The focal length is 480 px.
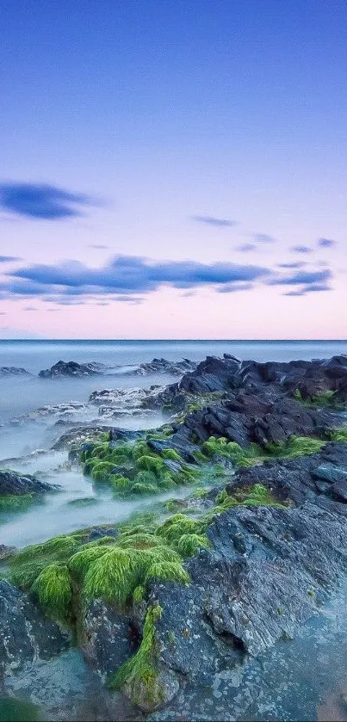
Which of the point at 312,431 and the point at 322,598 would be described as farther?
the point at 312,431

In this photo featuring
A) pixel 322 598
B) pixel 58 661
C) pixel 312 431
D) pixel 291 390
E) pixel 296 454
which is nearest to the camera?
pixel 58 661

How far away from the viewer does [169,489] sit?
1357 cm

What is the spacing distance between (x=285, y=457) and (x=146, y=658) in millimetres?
10130

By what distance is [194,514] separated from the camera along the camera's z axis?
1120 cm

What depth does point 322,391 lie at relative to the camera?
28375 mm

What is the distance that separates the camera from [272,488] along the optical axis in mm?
11688

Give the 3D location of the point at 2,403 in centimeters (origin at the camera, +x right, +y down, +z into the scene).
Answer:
(-1394, 343, 3944)

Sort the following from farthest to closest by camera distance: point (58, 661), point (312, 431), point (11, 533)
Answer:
point (312, 431)
point (11, 533)
point (58, 661)

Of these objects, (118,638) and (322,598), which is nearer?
(118,638)

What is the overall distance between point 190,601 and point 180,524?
2447mm

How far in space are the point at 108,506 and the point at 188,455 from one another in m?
4.53

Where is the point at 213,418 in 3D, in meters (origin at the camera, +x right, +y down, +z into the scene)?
(1.56, 2.27, 19.08)

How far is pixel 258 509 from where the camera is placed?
9375 mm

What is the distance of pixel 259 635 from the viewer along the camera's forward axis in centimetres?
669

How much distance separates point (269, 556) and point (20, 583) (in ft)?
13.4

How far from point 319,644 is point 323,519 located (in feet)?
10.3

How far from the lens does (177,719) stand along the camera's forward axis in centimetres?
553

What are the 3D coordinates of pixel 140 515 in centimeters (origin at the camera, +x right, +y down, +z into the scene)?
(-78, 368, 1150)

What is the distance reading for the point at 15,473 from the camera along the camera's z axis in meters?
14.1

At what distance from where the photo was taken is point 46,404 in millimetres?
37688

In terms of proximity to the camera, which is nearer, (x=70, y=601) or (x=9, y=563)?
(x=70, y=601)

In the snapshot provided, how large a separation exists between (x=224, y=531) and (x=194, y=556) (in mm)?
1118
